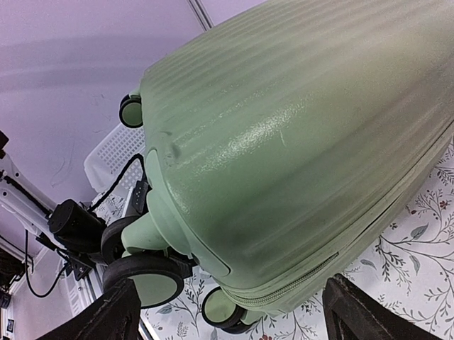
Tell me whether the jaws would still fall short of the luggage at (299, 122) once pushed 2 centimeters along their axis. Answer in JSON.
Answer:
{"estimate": true}
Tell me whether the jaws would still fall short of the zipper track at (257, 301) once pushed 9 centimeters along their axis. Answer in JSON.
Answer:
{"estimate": false}
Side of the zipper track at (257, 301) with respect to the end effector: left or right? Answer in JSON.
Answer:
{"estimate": "right"}
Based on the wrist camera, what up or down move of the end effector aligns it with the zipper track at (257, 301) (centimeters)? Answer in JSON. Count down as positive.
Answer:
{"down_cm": 8.4}
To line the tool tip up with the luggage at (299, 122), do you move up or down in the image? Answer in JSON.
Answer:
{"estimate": "up"}
